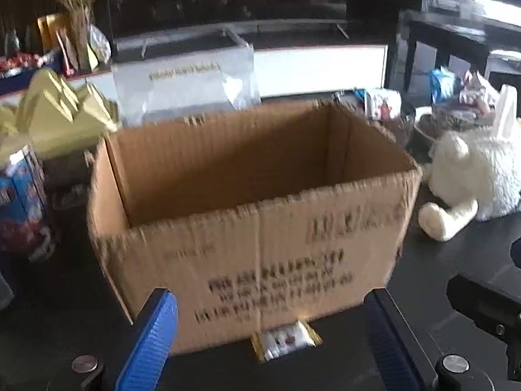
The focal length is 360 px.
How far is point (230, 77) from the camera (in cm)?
48.3
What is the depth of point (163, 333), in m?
0.103
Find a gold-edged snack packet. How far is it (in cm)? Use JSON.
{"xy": [286, 340], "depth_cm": 29.2}
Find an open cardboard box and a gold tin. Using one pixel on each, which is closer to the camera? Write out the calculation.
Open cardboard box: pixel (250, 227), depth ≈ 21.7 cm
Gold tin: pixel (60, 116), depth ≈ 40.8 cm
Compare the depths: 21.7 < 40.8
Closer to the camera: open cardboard box
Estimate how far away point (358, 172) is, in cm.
33.7
